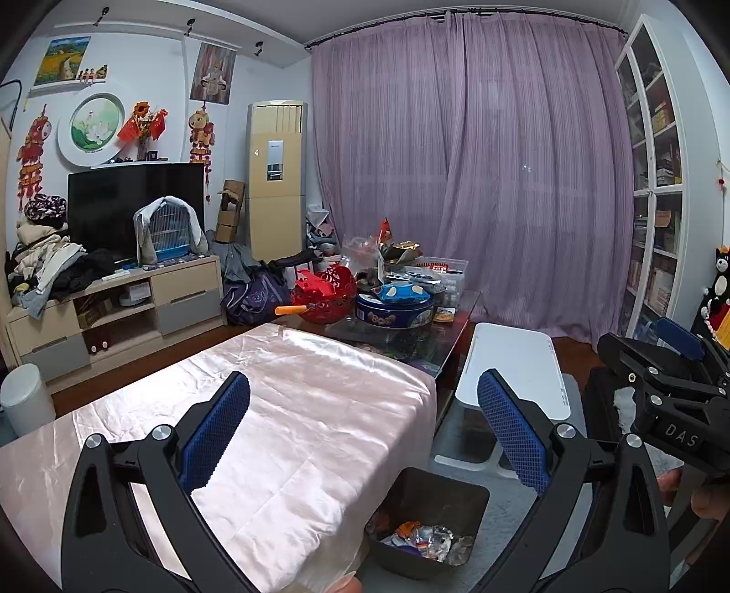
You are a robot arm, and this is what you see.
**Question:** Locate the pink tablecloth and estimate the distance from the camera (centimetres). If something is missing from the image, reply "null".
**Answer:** (292, 411), 46 centimetres

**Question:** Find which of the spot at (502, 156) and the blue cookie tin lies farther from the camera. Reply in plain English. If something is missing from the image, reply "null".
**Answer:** The more distant is the spot at (502, 156).

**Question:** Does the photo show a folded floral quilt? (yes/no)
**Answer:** No

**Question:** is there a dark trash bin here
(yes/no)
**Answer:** Yes

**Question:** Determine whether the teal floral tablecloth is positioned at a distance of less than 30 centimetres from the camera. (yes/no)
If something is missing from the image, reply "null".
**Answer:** null

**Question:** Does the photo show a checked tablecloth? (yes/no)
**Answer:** No

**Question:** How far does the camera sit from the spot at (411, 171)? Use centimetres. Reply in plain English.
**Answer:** Roughly 187 centimetres.

